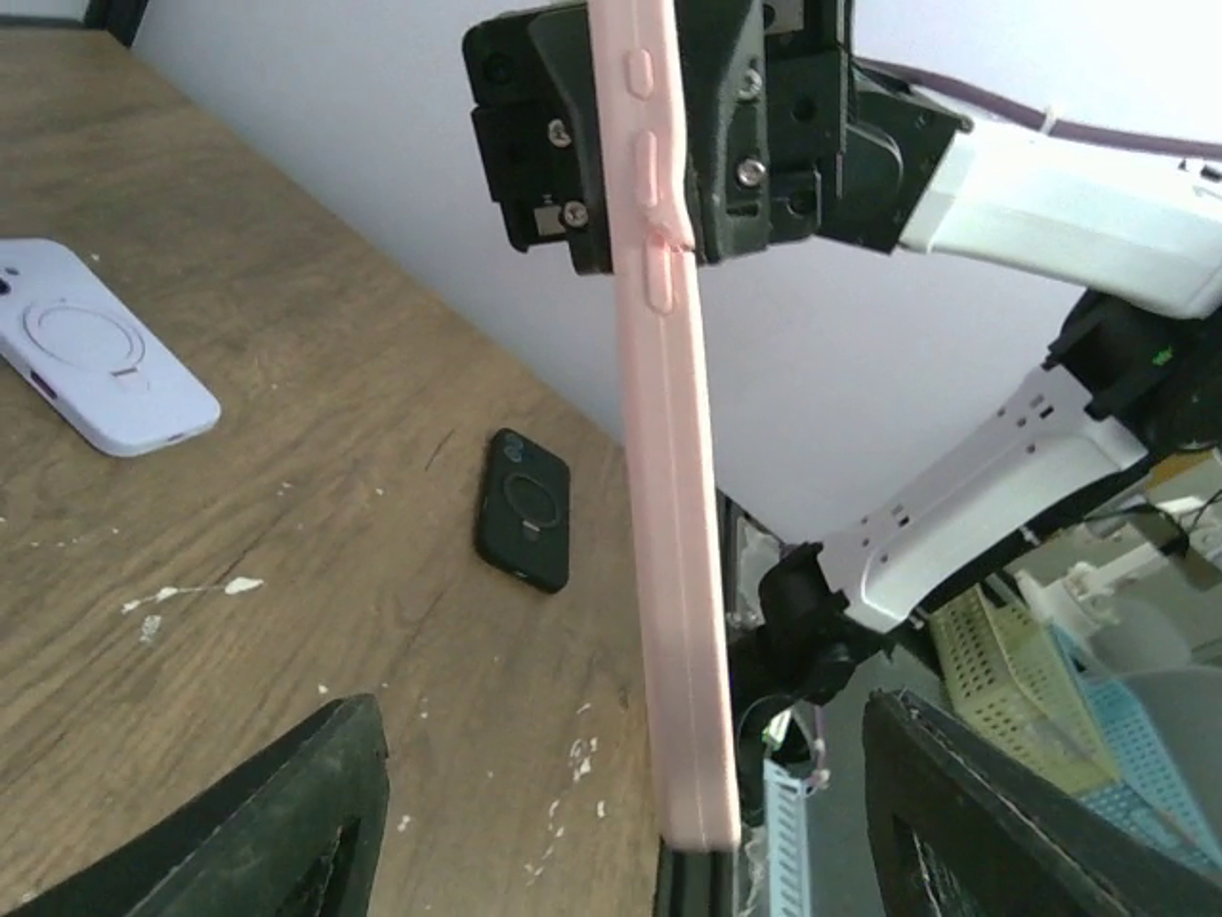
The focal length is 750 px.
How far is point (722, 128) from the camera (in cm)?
14.9
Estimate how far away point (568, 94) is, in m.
0.159
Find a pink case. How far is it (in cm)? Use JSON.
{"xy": [642, 119], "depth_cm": 10.4}
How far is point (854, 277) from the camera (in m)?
0.725
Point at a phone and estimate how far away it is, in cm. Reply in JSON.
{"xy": [73, 342], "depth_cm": 40.6}
